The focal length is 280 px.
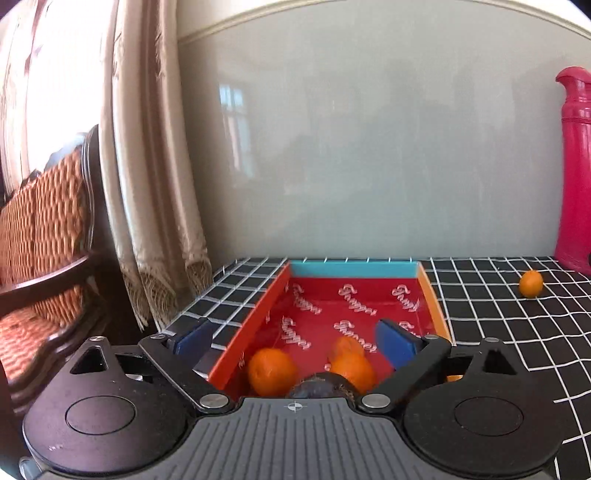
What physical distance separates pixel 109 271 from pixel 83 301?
0.400ft

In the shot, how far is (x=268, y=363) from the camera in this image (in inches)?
8.11

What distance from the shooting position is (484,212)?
433 millimetres

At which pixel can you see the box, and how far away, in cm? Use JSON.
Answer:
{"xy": [353, 314], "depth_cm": 32.5}

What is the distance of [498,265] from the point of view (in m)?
0.39

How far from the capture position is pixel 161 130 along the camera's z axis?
480 millimetres

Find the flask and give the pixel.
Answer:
[576,166]

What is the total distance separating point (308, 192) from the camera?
20.84 inches

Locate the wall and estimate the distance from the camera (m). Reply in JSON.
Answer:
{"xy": [369, 148], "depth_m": 0.467}

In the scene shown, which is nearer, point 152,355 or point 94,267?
point 152,355

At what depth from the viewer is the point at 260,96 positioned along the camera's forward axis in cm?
48.9

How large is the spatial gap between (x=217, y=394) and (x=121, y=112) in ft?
1.86

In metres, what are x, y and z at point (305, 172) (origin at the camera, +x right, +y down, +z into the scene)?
(0.019, -0.158, 0.518)

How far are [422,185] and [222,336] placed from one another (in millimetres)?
418

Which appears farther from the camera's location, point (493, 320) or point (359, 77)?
point (359, 77)

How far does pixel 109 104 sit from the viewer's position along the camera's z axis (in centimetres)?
41.0

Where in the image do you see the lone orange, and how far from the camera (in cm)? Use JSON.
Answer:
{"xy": [531, 283], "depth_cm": 27.1}

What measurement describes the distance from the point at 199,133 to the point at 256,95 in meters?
0.16

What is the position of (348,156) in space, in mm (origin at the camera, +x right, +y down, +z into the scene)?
(97, -182, 484)

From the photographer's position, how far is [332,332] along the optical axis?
0.980 feet

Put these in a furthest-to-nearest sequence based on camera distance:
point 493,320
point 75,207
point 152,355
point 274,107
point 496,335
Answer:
1. point 75,207
2. point 274,107
3. point 493,320
4. point 496,335
5. point 152,355
